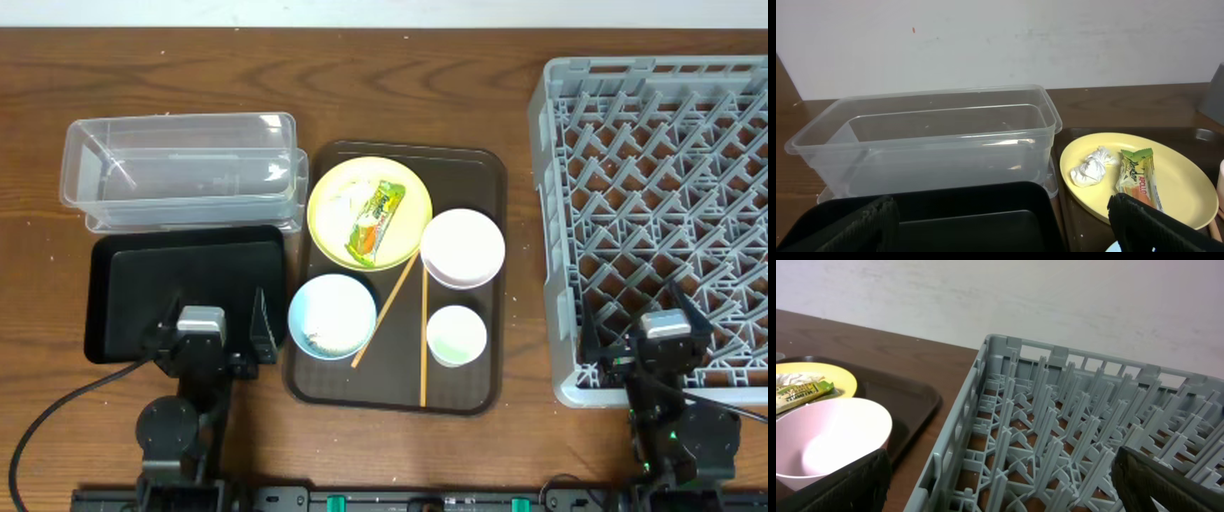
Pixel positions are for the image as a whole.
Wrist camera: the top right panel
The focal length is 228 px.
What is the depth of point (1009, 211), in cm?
28.3
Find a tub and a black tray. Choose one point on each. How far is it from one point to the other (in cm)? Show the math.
Tub: pixel (930, 140), depth: about 25.5 cm
Black tray: pixel (964, 217), depth: about 27.8 cm
Offset in the image plane: about 10.2 cm
Depth offset = 27.8 - 25.5 = 2.3 cm
Straight-line distance = sqrt(offset in the image plane^2 + depth offset^2) = sqrt(10.2^2 + 2.3^2) = 10.5 cm
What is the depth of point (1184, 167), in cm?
31.2
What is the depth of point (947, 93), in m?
0.359
